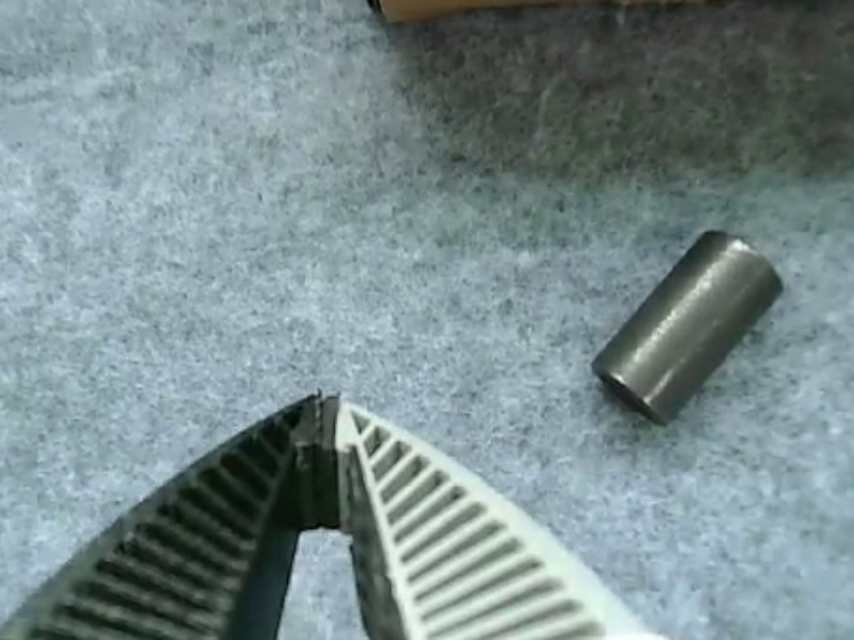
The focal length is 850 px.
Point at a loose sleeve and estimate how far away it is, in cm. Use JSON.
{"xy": [690, 324], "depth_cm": 15.1}
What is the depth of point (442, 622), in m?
0.08
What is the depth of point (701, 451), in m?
0.16
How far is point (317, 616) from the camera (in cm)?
16.3
